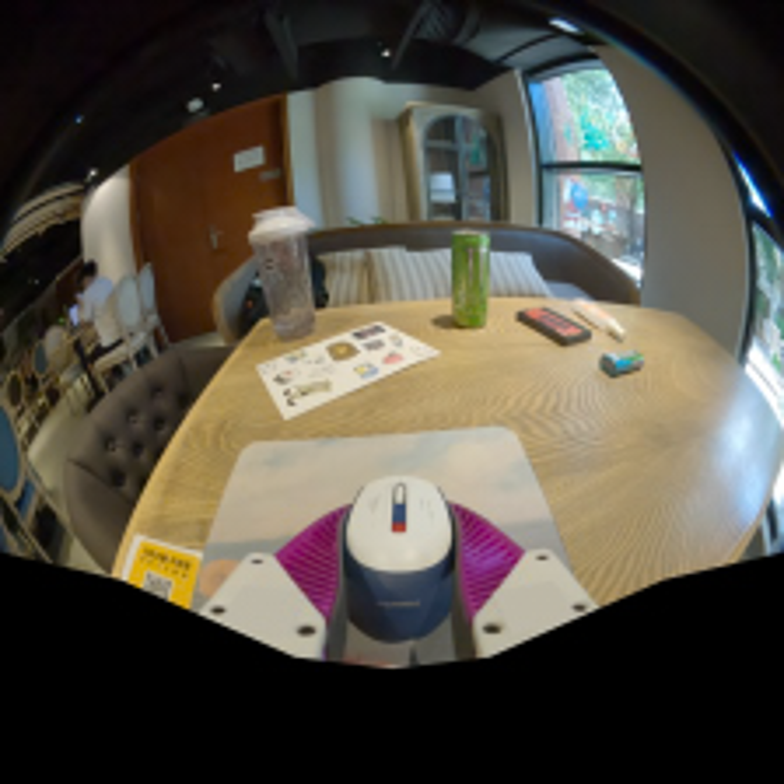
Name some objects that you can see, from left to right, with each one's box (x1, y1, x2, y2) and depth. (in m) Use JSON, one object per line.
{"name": "grey mouse pad", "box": [192, 427, 570, 609], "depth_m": 0.232}
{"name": "clear plastic tumbler", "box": [248, 206, 315, 340], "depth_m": 0.385}
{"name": "white sticker sheet", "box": [256, 322, 438, 420], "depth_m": 0.383}
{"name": "striped cushion", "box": [318, 248, 371, 308], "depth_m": 1.281}
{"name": "striped cushion", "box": [368, 248, 452, 301], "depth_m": 1.185}
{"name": "glass door cabinet", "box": [399, 105, 508, 220], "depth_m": 2.008}
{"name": "green can", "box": [452, 231, 490, 329], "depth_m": 0.402}
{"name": "striped cushion", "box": [490, 252, 553, 298], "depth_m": 1.173}
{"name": "white pen", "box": [570, 301, 626, 343], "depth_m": 0.492}

